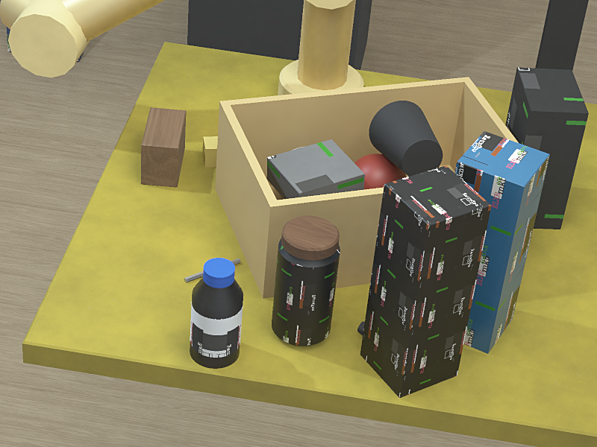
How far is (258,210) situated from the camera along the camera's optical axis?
142.0 centimetres

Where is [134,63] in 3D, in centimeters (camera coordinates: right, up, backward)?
(-41.7, 40.7, -351.3)

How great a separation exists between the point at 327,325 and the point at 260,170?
17.5cm

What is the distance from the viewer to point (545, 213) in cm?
157.0

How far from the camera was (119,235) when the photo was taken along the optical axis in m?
1.514

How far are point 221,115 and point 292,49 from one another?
1.714 metres

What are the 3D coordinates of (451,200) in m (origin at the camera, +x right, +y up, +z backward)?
(0.139, 0.021, -1.247)

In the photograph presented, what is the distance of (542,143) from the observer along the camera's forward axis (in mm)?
1511

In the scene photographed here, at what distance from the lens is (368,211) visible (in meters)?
1.417

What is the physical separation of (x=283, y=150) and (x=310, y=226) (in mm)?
255

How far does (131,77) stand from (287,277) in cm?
220.0

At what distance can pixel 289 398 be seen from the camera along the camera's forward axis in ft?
4.450

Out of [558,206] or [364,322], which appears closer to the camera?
[364,322]

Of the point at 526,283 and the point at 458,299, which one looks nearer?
the point at 458,299

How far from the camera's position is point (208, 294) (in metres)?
1.310

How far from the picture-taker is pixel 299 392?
1.349 m

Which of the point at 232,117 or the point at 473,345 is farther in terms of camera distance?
the point at 232,117
